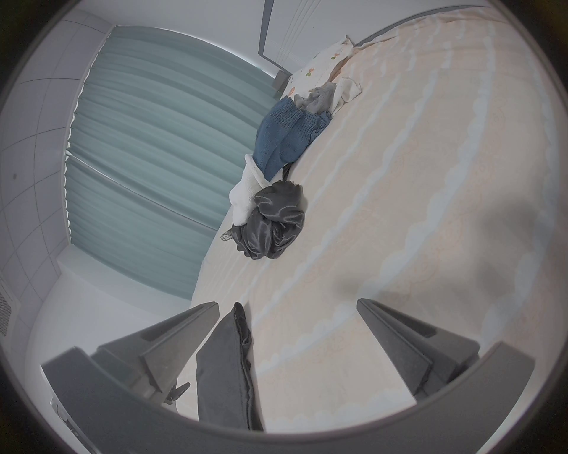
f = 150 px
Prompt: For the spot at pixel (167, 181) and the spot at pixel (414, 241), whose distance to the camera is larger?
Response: the spot at pixel (167, 181)

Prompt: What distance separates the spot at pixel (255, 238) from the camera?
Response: 27cm

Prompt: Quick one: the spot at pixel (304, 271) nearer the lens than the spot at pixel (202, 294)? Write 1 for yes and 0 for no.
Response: 1

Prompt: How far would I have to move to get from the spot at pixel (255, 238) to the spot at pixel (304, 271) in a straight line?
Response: 12cm

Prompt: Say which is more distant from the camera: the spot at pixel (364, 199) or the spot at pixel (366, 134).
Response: the spot at pixel (366, 134)

